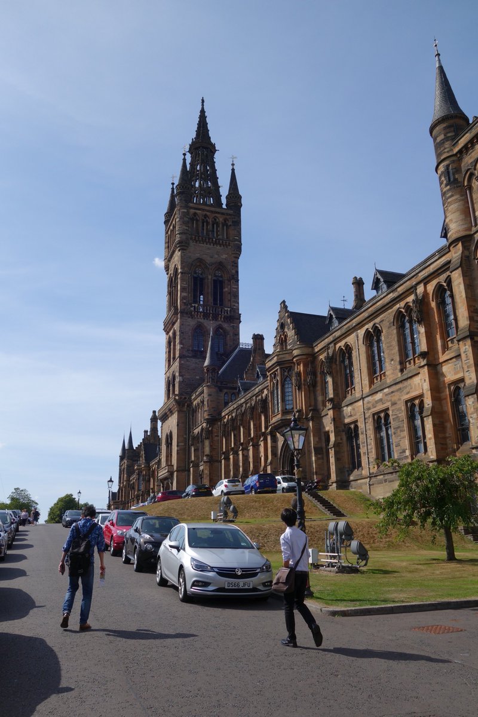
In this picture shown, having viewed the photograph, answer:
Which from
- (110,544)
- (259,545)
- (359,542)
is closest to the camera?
(259,545)

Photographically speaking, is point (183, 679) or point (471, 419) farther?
point (471, 419)

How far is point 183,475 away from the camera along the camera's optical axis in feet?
238

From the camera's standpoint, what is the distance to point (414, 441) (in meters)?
31.6

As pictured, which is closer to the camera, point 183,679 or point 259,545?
point 183,679

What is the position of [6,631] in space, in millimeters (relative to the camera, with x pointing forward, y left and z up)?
(8406, 3393, -3977)

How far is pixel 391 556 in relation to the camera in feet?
63.3

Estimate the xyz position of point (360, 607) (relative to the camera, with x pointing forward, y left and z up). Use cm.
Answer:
(982, -207, -424)

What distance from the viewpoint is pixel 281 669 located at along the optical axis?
641cm

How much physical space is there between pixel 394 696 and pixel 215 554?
6127 millimetres

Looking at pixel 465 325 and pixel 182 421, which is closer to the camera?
pixel 465 325

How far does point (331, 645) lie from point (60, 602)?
19.0 feet

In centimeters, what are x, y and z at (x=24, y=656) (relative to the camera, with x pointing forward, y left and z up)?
(693, 258, -359)

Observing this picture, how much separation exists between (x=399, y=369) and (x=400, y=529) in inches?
576

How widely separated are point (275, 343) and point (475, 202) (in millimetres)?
22584

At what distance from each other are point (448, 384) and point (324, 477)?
13.8 metres

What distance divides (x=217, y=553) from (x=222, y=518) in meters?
17.5

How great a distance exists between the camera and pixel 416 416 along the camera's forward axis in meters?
31.6

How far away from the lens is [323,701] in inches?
213

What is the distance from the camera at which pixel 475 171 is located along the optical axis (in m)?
27.7

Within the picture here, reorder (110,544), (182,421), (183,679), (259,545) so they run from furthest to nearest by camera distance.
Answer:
(182,421) > (110,544) > (259,545) > (183,679)

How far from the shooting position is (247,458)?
55594mm

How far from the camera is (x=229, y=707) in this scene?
520cm
